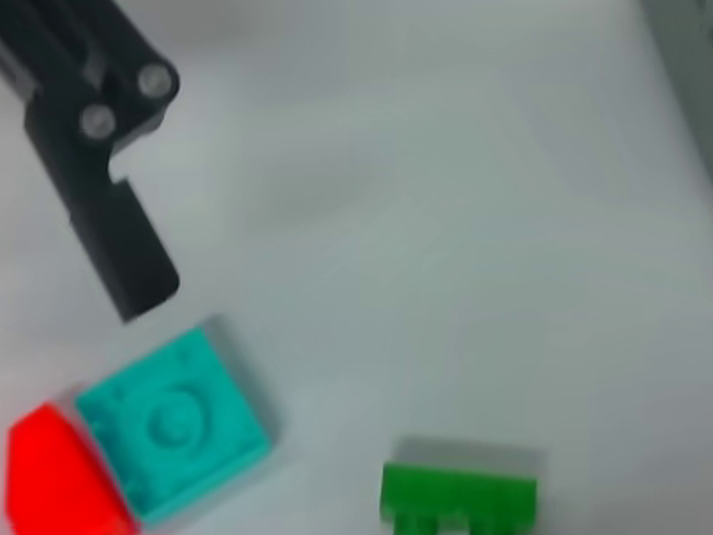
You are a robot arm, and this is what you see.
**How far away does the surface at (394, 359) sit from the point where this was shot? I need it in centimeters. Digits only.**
24.5

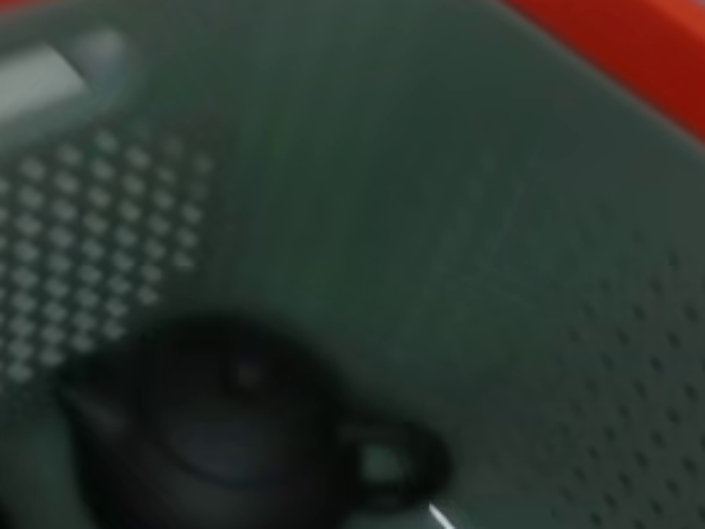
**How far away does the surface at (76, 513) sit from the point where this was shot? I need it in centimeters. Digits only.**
42.1

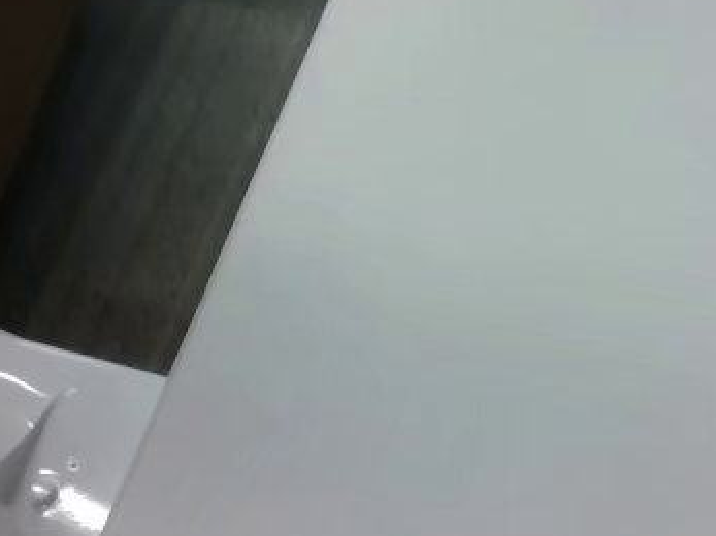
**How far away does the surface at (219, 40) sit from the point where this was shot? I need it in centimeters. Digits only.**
117.9

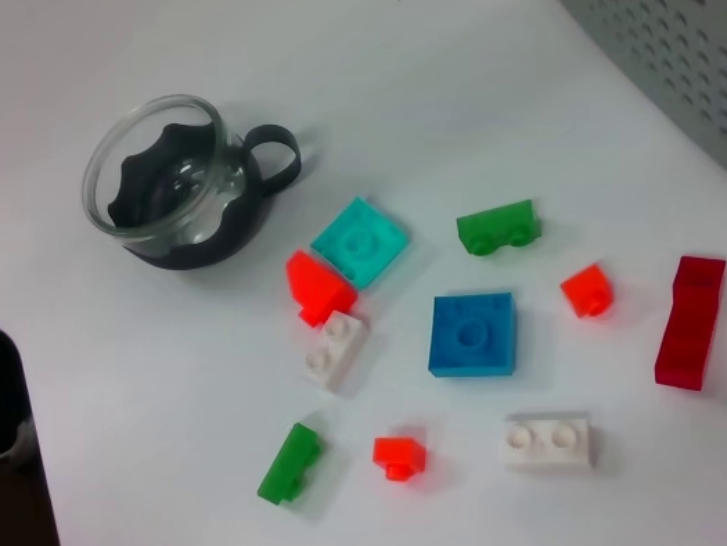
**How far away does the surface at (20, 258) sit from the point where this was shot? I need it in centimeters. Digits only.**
47.0

